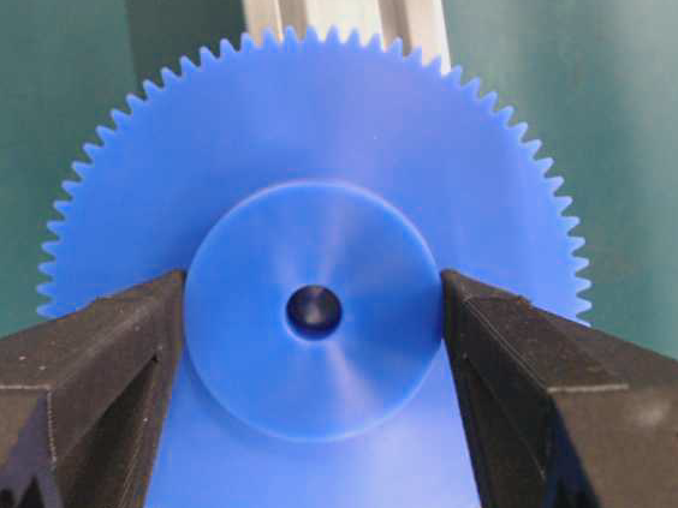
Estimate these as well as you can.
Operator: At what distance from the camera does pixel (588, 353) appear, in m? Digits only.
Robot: 0.109
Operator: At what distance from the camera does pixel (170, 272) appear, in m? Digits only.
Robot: 0.161
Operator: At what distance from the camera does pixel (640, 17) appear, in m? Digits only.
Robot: 0.231
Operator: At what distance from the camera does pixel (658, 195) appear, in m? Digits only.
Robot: 0.232
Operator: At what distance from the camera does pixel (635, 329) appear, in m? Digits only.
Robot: 0.235
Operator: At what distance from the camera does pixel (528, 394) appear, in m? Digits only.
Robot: 0.103
